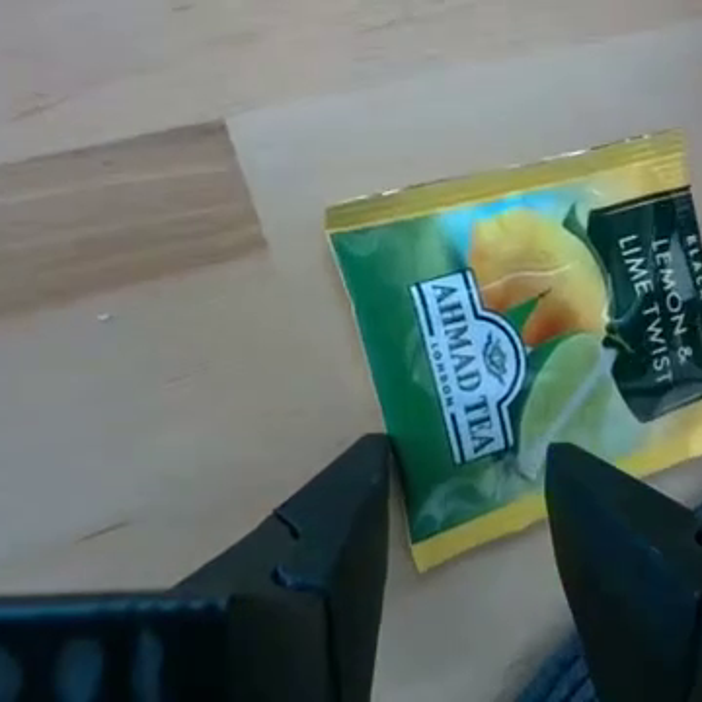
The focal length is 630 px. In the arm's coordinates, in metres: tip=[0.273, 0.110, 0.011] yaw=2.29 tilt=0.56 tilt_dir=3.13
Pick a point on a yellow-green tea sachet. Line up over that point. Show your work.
Yellow-green tea sachet: pixel (541, 371)
Spot straight below the gripper: (466, 464)
Offset right in the picture ≈ 0.014 m
Offset up in the picture ≈ 0.017 m
Picture right, in the arm's axes = (cos(yaw), sin(yaw)) = (cos(2.29), sin(2.29)) = (-0.659, 0.752)
Picture up, in the arm's axes = (-sin(yaw), cos(yaw)) = (-0.752, -0.659)
Move = offset right · picture right + offset up · picture up = 0.014 · (-0.659, 0.752) + 0.017 · (-0.752, -0.659) = (-0.022, -0.001) m
Target = tip + move = (0.273, 0.110) + (-0.022, -0.001) = (0.251, 0.109) m
Length of the move = √((-0.022)² + (-0.001)²) = 0.022 m
Lined up already (within 0.02 m)? 0.022 ≥ 0.02, so no
